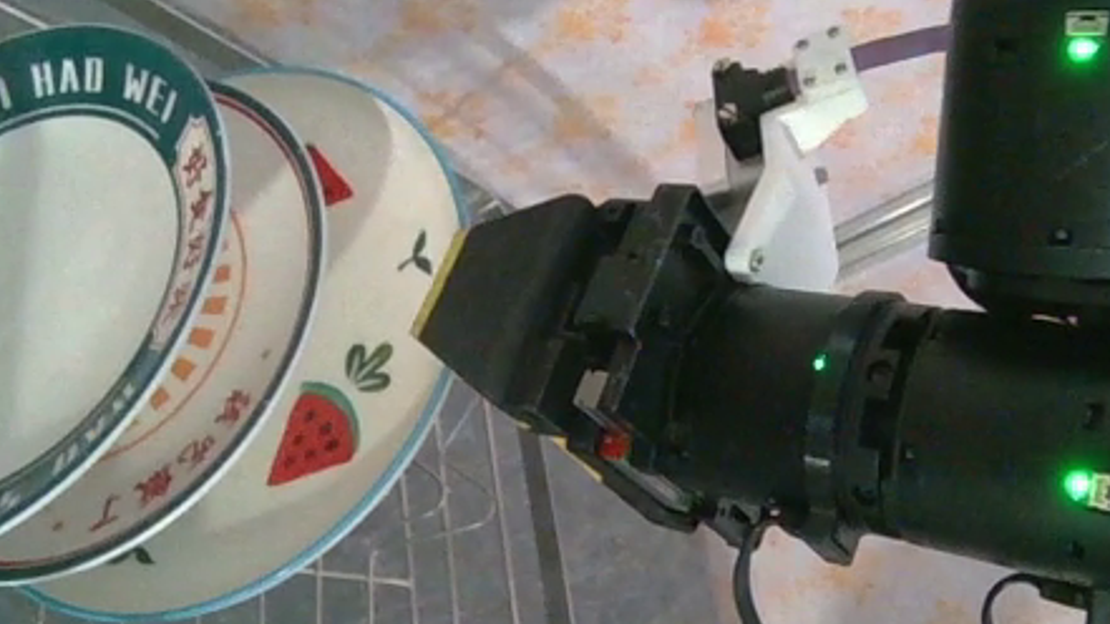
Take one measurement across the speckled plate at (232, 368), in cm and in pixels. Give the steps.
True size: about 15.0 cm
Opposite edges: (55, 574), (301, 144)
Size in the image = sqrt((301 - 55)^2 + (574 - 144)^2) = 495 px
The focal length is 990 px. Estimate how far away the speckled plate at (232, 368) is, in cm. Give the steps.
Depth = focal length * true size / size in the image = 990 * 15.0 / 495 = 30.0 cm
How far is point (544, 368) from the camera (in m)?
0.24
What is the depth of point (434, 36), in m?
0.61
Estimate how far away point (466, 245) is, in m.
0.27
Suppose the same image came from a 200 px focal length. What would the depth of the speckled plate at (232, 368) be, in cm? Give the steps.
Depth = focal length * true size / size in the image = 200 * 15.0 / 495 = 6.1 cm
